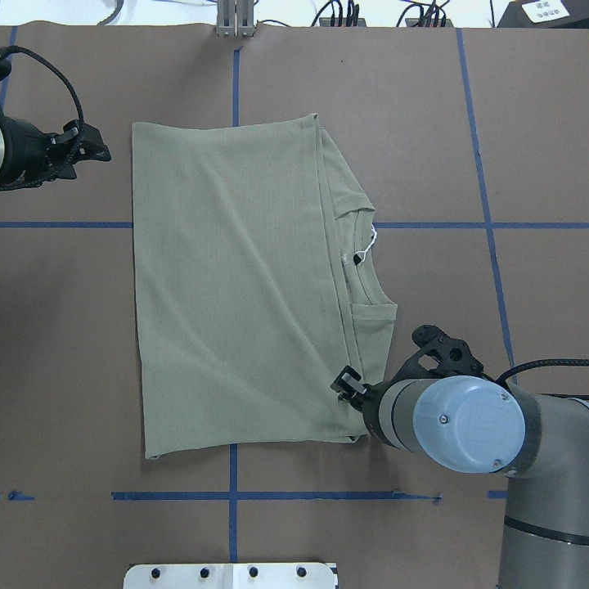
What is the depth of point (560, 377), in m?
0.821
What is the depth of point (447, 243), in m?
0.892
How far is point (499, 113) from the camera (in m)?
0.978
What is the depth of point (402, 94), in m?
0.988
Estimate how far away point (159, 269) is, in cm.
85.5
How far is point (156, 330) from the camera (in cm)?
82.1
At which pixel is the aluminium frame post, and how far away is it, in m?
(234, 18), 0.990 m
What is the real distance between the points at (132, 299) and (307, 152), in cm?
36.9
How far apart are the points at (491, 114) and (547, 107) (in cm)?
9.9
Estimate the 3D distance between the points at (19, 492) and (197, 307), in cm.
34.3
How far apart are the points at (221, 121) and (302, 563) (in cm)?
69.0
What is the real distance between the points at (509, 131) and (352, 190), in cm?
30.2
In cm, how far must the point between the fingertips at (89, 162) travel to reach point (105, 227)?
14.5
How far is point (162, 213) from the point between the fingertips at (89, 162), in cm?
15.4
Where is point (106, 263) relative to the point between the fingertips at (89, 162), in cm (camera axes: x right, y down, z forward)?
-0.3, 13.1, 10.5
